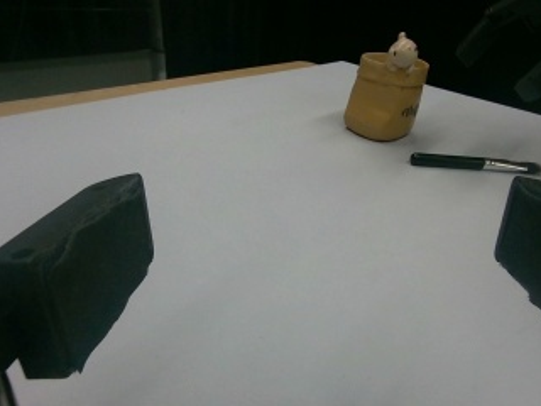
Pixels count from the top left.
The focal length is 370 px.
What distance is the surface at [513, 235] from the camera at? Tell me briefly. 8.0 centimeters.
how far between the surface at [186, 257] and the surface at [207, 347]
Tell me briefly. About 6.3 centimeters, straight-line.
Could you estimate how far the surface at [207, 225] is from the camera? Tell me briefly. 24.6 centimeters.
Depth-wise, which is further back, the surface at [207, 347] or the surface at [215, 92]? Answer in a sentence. The surface at [215, 92] is more distant.
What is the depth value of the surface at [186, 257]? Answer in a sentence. The depth is 21.8 centimeters.
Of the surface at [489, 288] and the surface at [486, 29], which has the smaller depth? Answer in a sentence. The closer one is the surface at [489, 288].
